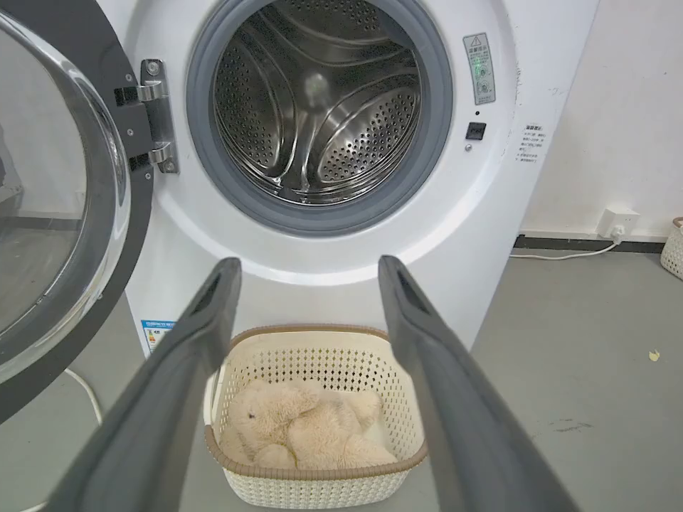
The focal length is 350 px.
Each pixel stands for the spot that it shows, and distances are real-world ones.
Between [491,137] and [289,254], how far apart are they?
1.081ft

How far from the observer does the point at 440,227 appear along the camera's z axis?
1.727 feet

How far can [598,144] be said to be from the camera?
1013 mm

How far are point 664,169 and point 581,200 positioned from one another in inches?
9.87

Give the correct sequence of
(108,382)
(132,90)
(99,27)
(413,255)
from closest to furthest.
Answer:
1. (99,27)
2. (132,90)
3. (413,255)
4. (108,382)

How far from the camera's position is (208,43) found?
0.387 m

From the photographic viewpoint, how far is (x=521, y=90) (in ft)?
1.371

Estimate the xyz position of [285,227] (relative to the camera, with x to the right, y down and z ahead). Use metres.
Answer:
(-0.085, -0.043, 0.521)

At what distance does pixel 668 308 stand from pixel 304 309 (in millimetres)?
1029

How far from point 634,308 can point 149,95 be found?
1213mm

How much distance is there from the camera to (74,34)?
28.4 cm

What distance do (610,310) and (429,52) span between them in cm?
90.5

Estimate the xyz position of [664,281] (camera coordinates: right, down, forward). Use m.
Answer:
(0.980, 0.079, 1.079)

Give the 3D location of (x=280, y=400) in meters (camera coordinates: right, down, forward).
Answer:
(-0.086, 0.204, 0.488)

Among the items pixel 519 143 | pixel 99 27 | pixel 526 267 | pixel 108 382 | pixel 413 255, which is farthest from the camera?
pixel 526 267

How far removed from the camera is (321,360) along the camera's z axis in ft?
2.025

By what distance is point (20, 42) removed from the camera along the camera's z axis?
210 mm

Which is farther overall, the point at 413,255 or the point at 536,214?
the point at 536,214

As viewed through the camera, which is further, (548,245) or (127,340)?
(548,245)

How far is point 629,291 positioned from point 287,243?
104.3cm

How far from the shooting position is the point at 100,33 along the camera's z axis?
0.308 m

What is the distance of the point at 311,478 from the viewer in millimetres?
398

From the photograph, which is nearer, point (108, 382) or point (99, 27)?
point (99, 27)
